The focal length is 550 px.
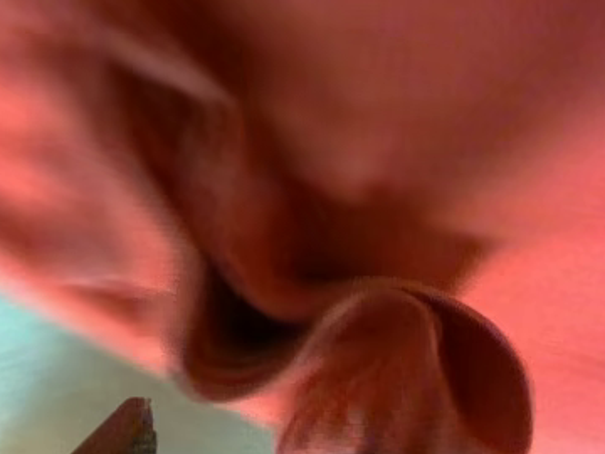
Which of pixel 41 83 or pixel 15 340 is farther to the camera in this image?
pixel 15 340

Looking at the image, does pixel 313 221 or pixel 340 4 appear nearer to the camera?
pixel 340 4

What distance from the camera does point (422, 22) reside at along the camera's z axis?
0.088 m

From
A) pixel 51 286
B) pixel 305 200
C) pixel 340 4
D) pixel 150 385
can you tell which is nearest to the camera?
pixel 340 4

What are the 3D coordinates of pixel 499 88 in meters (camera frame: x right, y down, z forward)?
(0.031, -0.022, 0.090)

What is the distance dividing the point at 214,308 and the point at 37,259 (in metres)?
0.053

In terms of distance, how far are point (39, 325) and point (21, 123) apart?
8.4 cm

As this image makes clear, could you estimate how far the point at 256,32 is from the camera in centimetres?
9.4

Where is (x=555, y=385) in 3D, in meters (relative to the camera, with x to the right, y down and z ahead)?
(0.053, 0.034, 0.122)

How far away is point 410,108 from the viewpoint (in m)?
0.095

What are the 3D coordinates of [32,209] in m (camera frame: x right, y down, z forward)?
(-0.066, -0.004, 0.127)

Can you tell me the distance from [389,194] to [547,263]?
3.1 centimetres

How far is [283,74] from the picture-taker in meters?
0.097

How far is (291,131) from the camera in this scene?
10.3 cm

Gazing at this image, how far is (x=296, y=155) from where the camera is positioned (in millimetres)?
105

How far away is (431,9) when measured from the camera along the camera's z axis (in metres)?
0.086

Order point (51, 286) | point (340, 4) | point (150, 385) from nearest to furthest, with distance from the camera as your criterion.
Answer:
point (340, 4)
point (51, 286)
point (150, 385)

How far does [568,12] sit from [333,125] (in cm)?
3.9

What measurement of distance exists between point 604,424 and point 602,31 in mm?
85

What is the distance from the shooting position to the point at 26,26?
0.320 ft

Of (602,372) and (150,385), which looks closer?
(602,372)

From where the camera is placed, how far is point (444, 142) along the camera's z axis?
9.7 cm
